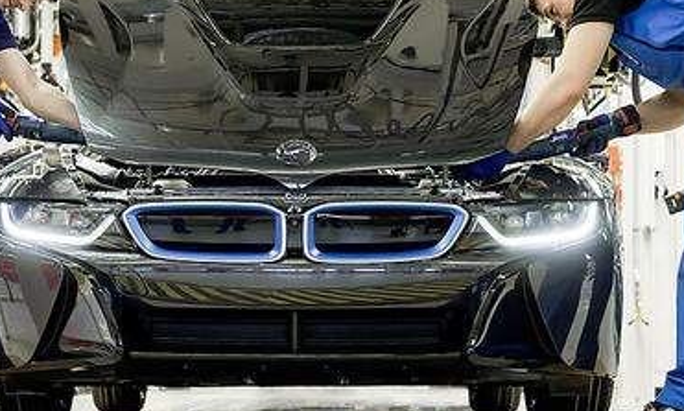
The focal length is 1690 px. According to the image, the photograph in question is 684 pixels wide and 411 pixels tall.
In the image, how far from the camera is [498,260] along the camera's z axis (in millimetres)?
4027

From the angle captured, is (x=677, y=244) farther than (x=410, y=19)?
Yes

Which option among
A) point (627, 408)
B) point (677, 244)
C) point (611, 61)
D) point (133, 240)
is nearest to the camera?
point (133, 240)

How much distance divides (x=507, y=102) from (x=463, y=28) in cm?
29

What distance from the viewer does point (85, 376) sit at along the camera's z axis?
4091mm

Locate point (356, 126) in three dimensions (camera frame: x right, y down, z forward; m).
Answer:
(0.04, -0.21, 4.38)

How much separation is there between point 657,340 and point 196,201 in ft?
19.4

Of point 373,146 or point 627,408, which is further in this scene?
point 627,408

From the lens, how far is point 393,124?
4.39 m

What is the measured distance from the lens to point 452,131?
4.34 meters

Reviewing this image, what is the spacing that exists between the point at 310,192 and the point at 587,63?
0.79 m

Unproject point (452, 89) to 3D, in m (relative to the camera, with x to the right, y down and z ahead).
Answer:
(0.30, -0.31, 4.54)

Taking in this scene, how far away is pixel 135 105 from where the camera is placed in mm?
4471

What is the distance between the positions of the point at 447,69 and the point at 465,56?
0.07 meters

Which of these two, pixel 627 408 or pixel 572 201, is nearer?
pixel 572 201

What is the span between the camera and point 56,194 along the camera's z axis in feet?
13.7

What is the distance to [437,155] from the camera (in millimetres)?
4227

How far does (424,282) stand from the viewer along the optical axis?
3.99 metres

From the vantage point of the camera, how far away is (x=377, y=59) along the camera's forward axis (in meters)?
4.65

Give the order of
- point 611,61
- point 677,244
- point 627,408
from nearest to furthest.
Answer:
point 611,61, point 627,408, point 677,244

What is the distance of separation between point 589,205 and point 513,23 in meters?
0.70

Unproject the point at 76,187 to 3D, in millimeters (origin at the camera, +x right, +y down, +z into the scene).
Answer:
(-662, -46, 4195)

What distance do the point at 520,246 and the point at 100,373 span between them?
1053mm
